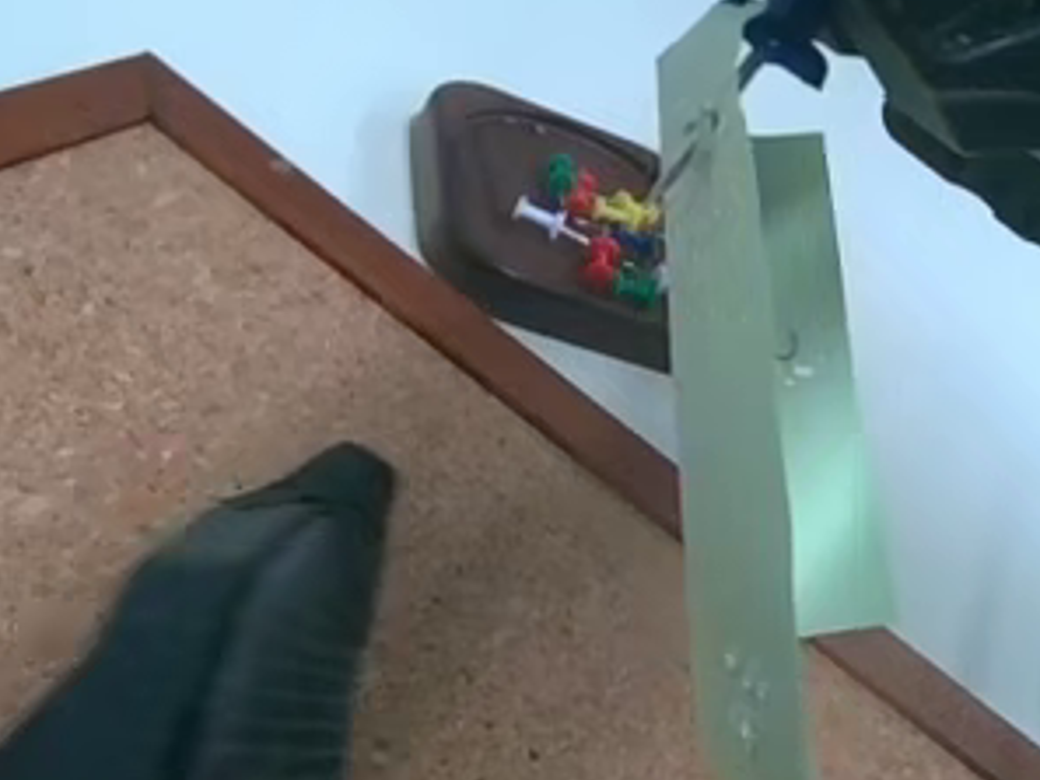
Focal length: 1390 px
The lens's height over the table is 18.1cm.
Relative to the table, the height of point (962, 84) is 15.0cm.
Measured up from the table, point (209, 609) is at 12.1cm.
